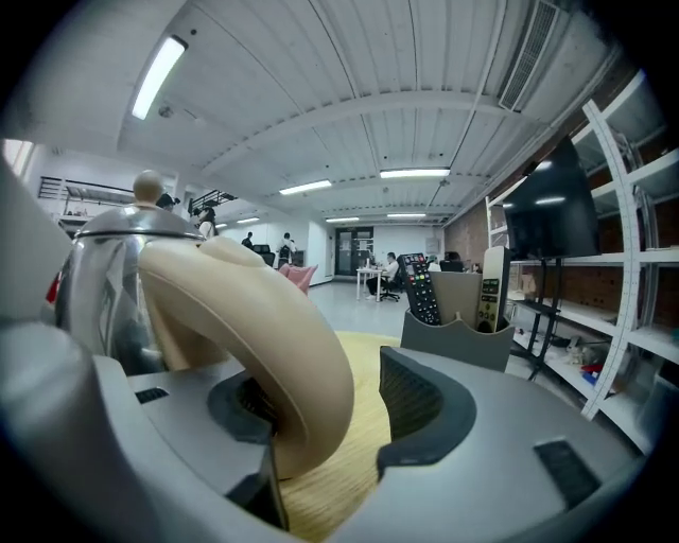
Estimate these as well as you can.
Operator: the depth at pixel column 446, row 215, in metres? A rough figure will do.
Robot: About 4.44 metres
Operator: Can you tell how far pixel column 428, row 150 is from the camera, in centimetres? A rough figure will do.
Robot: About 219 centimetres
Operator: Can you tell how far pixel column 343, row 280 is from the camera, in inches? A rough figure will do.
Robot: About 195 inches
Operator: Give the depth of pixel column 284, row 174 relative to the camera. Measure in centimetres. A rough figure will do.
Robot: About 329 centimetres
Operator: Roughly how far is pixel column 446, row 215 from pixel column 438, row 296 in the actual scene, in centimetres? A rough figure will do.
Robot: About 563 centimetres
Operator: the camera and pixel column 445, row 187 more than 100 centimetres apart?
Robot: Yes
